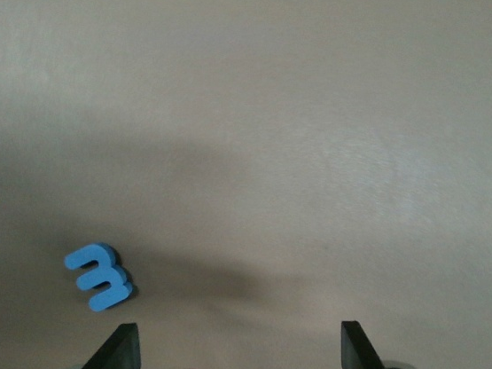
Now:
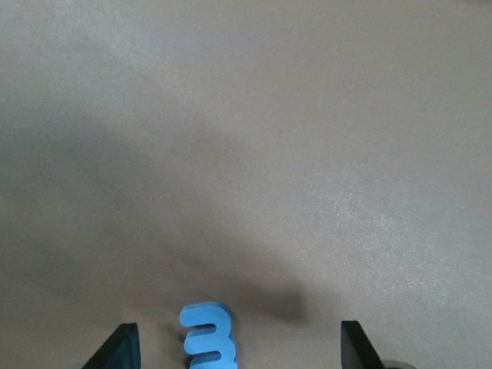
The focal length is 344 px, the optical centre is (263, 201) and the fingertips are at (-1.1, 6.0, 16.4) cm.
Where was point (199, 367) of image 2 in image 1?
[95, 298]
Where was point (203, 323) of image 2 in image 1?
[86, 262]
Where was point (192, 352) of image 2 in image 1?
[86, 288]
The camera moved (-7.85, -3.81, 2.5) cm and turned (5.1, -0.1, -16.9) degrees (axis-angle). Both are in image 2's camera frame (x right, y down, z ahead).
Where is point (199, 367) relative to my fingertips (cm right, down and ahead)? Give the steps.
Same point in image 1: (95, 298)
Lens distortion: small
Corrected for the turn = (95, 298) rotated by (-5.1, 0.1, 16.9) degrees = (66, 277)
Parallax in x = 66 - 199 = -133 px
Pixels from centre = 66 - 263 = -197 px
Depth = (focal length · move right - pixels from centre · move ahead) / parallax = (344 · (-7.85) - (-197) · 2.5) / (-133) = (-2700.4 - (-492.5)) / (-133) = -2207.9 / (-133) = 16.6 cm
Right of the camera = (x - centre x) · depth / focal length = (199 - 263) · 16.6 / 344 = -3.1 cm
Down from the camera = (y - centre y) · depth / focal length = (367 - 201) · 16.6 / 344 = 8.0 cm
Offset = (right, down, depth) - fingertips = (-3.1, 8.0, 16.6) - (-1.1, 6.0, 16.4) = (-2.0, 2.0, 0.2) cm
If I closed now, would that point be between the fingertips? no
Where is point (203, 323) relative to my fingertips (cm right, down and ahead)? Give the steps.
Same point in image 1: (86, 262)
Lens distortion: small
Corrected for the turn = (86, 262) rotated by (-5.1, 0.1, 16.9) degrees = (70, 238)
Parallax in x = 70 - 203 = -133 px
Pixels from centre = 70 - 263 = -193 px
Depth = (focal length · move right - pixels from centre · move ahead) / parallax = (344 · (-7.85) - (-193) · 2.5) / (-133) = (-2700.4 - (-482.5)) / (-133) = -2217.9 / (-133) = 16.7 cm
Right of the camera = (x - centre x) · depth / focal length = (203 - 263) · 16.7 / 344 = -2.9 cm
Down from the camera = (y - centre y) · depth / focal length = (323 - 201) · 16.7 / 344 = 5.9 cm
Offset = (right, down, depth) - fingertips = (-2.9, 5.9, 16.7) - (-1.1, 6.0, 16.4) = (-1.8, -0.1, 0.3) cm
If I closed now, would that point be between the fingertips? yes
